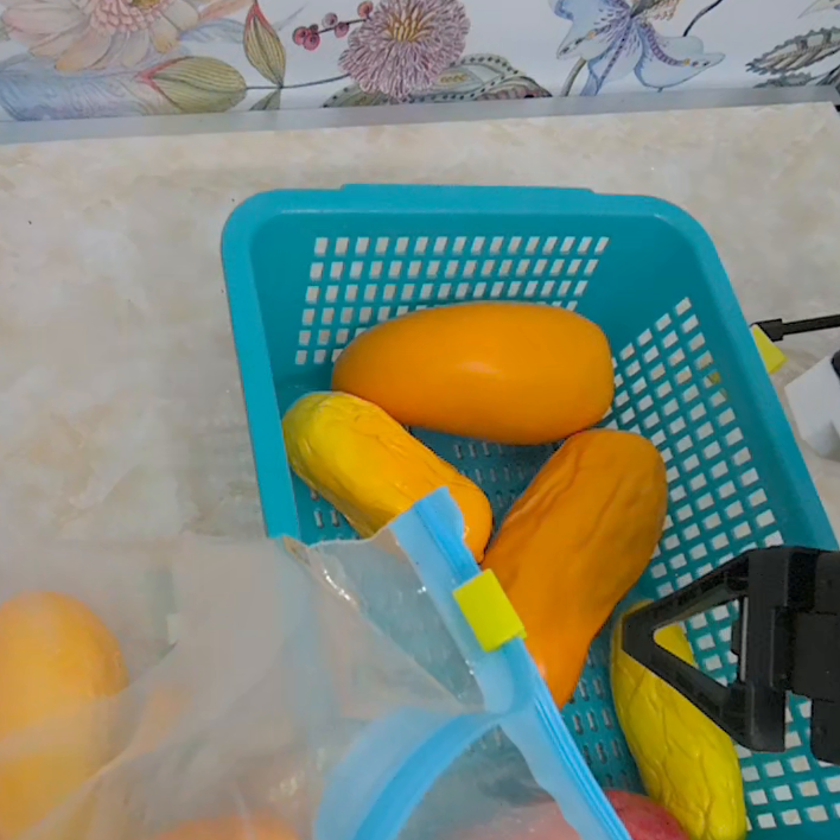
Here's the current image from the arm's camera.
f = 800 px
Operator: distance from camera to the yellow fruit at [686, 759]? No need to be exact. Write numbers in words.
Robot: Three hundred seventy-four millimetres
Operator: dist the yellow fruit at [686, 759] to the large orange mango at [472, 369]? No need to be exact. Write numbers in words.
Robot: Two hundred millimetres
